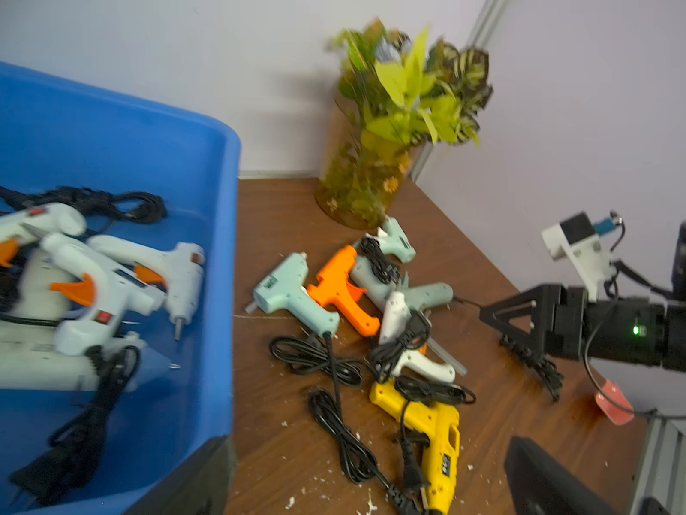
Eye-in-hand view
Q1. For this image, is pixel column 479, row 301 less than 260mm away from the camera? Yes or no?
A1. no

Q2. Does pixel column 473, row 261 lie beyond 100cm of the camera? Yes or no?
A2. no

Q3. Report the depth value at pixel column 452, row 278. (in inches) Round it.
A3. 21in

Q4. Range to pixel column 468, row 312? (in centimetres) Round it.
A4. 50cm

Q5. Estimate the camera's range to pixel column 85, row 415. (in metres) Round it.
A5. 0.22m

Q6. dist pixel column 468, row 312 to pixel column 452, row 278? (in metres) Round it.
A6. 0.07m

